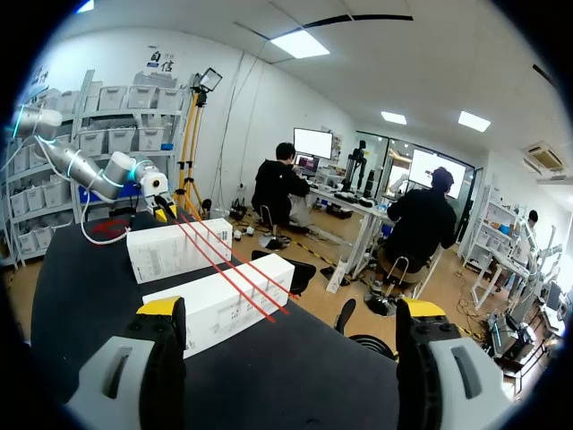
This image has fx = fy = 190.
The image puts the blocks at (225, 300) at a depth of 0.25 metres.
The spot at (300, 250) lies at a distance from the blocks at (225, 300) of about 2.06 metres.
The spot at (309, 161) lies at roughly 2.54 metres from the camera.
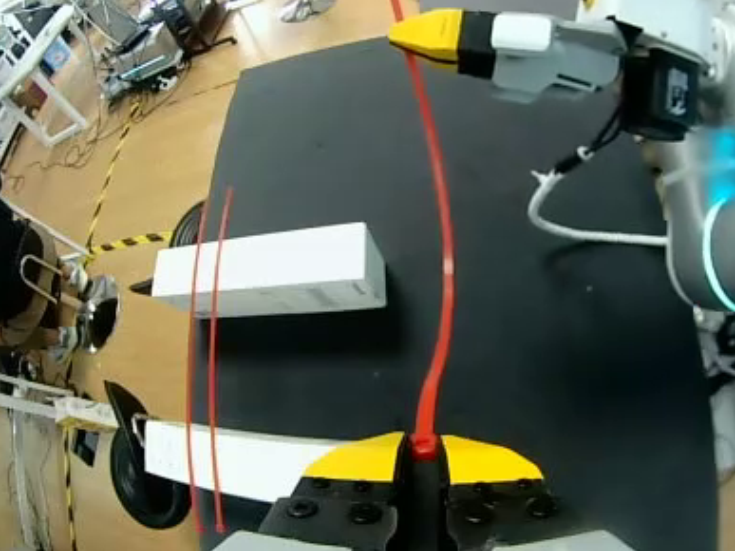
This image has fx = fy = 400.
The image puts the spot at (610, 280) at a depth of 0.44 metres.
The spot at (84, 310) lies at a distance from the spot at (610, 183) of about 2.07 metres.
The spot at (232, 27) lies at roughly 2.24 metres from the camera.
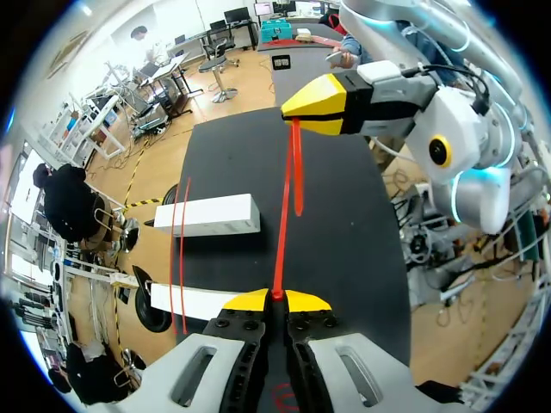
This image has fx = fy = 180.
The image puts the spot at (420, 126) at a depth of 0.11 metres.
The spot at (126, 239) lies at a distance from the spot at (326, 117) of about 2.06 metres.
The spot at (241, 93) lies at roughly 2.04 metres from the camera.
